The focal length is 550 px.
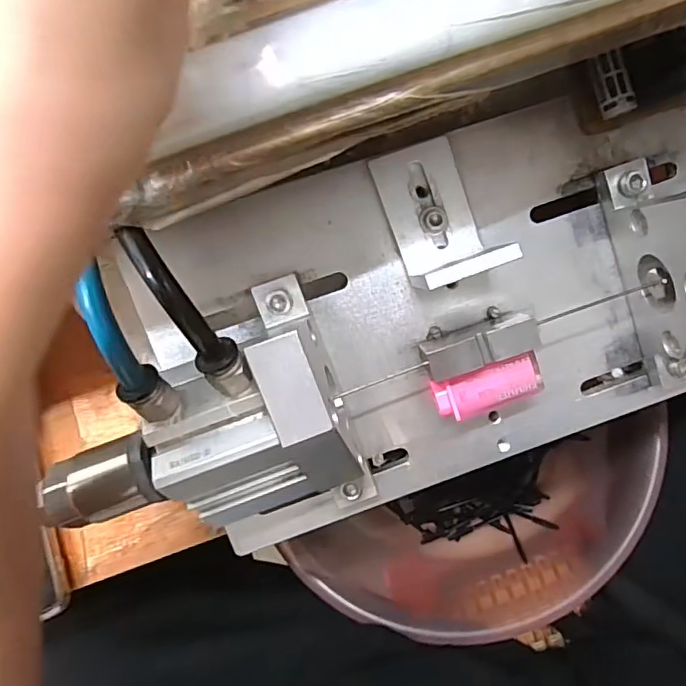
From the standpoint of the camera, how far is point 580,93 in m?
0.23

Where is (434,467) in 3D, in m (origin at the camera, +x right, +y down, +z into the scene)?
(0.047, 0.061, 0.265)

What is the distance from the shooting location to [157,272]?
0.18 m

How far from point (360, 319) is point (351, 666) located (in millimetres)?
276

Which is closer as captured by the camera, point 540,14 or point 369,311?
point 540,14

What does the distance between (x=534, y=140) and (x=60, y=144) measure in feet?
0.67

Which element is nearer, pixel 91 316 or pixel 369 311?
pixel 91 316

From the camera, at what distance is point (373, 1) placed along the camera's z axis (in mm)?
154

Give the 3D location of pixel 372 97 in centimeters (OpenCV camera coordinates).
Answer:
(1.0, -7.5, 16.6)

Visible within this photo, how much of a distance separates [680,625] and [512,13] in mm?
408

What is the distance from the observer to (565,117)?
0.788 feet

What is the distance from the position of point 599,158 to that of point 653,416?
0.916 ft

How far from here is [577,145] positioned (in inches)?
9.53

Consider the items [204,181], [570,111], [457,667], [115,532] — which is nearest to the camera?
[204,181]

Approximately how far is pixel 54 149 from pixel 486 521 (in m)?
0.52

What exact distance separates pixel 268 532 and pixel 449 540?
1.069ft

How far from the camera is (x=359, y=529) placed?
0.54 m

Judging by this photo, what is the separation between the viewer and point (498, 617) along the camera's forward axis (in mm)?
471

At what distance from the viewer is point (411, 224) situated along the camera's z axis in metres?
0.24

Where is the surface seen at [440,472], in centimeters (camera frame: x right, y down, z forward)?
(5.0, 6.3, 26.6)

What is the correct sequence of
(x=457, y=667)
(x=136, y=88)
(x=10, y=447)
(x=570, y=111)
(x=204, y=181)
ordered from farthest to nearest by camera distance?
(x=457, y=667) > (x=570, y=111) > (x=204, y=181) > (x=10, y=447) > (x=136, y=88)

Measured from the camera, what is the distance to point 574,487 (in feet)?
1.69

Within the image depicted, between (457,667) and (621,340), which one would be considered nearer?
(621,340)
